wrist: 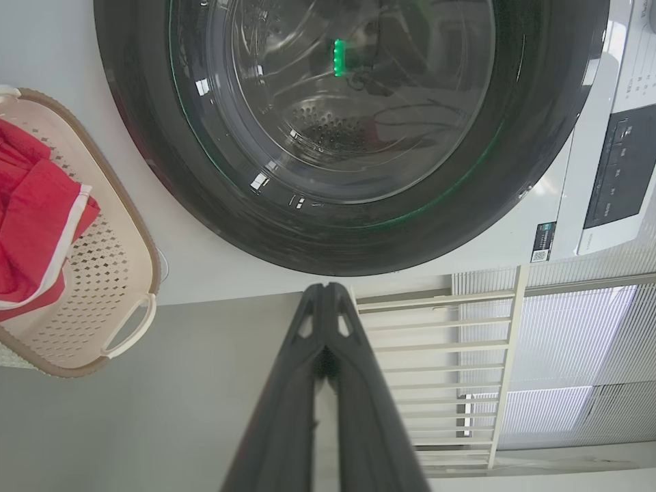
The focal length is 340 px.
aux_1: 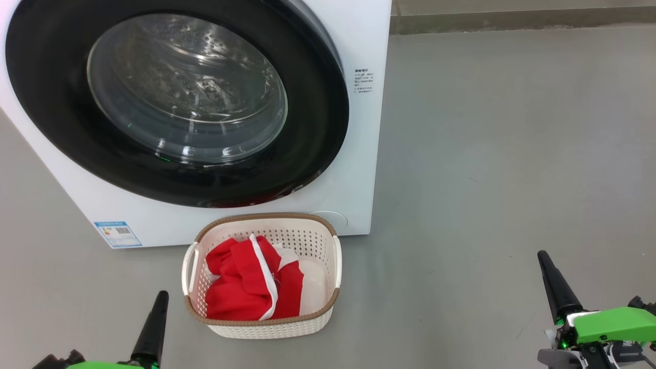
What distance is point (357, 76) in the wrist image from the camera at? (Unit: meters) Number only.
0.417
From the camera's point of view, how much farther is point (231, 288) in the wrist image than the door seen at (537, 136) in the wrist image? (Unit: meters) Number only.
0.169
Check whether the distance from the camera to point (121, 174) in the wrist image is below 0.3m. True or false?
False
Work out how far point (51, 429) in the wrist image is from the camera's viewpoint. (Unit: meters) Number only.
0.460
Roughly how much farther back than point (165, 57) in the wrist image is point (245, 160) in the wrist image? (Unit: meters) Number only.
0.106
